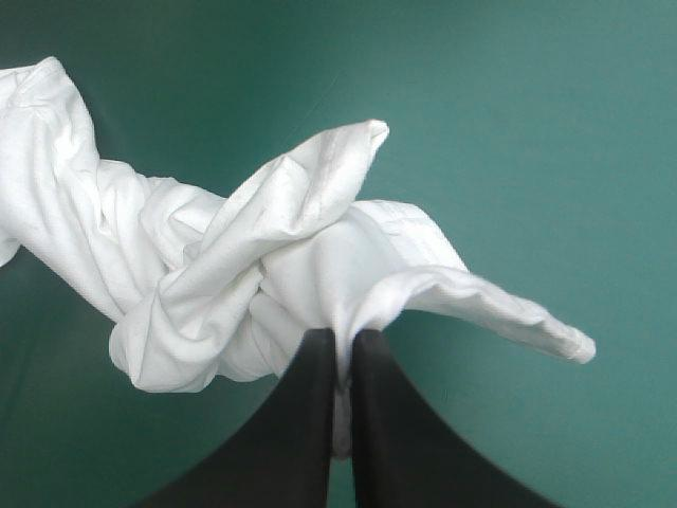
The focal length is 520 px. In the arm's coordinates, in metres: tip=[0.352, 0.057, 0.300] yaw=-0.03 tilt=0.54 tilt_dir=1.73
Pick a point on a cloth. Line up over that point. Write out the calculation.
Cloth: pixel (213, 285)
Going straight down, the gripper lands at: (374, 336)
Offset right in the picture ≈ -0.060 m
Offset up in the picture ≈ 0.023 m
Picture right, in the arm's axes = (cos(yaw), sin(yaw)) = (cos(-0.03), sin(-0.03)) = (1.000, -0.030)
Picture up, in the arm's axes = (-sin(yaw), cos(yaw)) = (0.030, 1.000)
Move = offset right × picture right + offset up × picture up = -0.060 × (1.000, -0.030) + 0.023 × (0.030, 1.000) = (-0.059, 0.025) m
New position = tip + move = (0.352, 0.057) + (-0.059, 0.025) = (0.293, 0.082) m
Length of the move = √((-0.059)² + 0.025²) = 0.064 m
Lined up already (within 0.02 m)? 0.064 ≥ 0.02, so no
